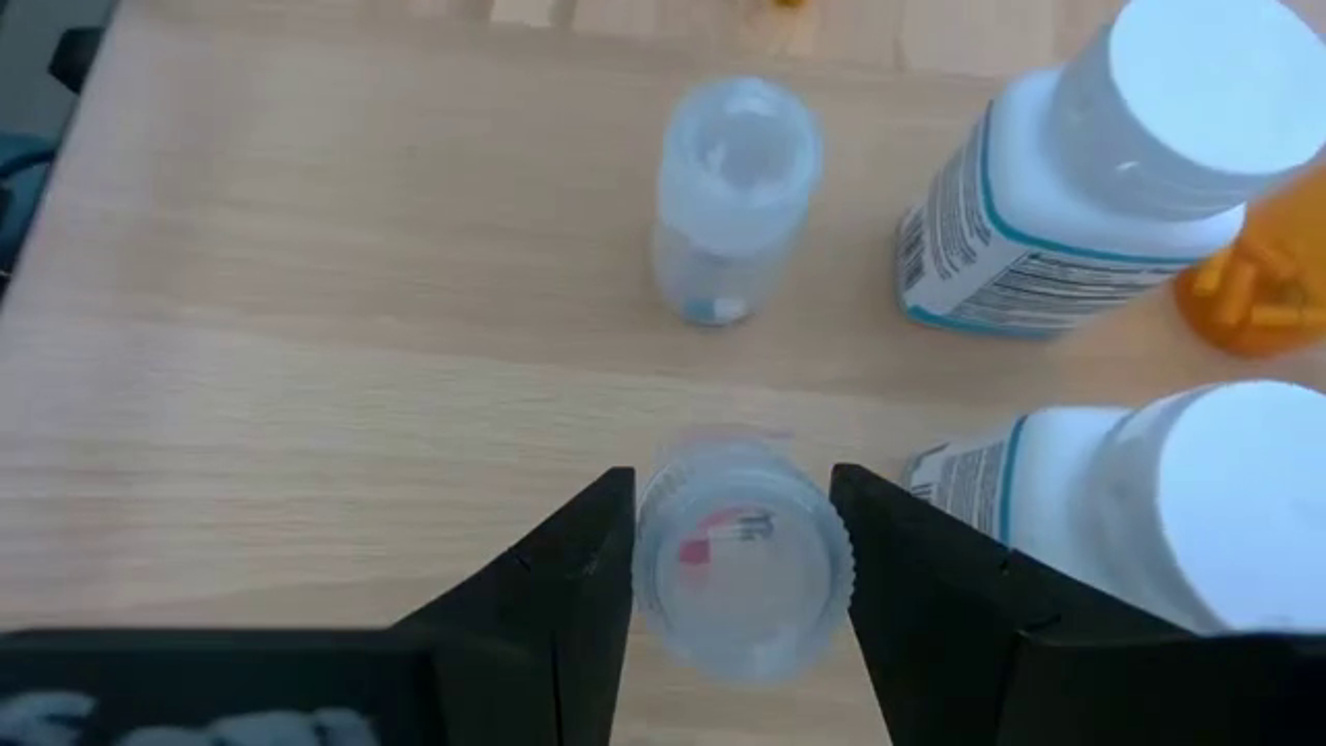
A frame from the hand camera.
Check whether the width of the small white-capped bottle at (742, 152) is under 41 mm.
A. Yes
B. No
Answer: A
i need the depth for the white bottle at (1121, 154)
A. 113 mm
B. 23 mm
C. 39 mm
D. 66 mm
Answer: A
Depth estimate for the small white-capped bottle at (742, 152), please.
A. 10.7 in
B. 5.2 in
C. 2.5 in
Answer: B
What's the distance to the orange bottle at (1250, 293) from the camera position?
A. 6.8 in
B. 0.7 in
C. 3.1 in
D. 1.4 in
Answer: A
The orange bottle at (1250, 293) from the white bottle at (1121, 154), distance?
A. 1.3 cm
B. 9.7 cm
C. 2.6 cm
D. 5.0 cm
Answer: B
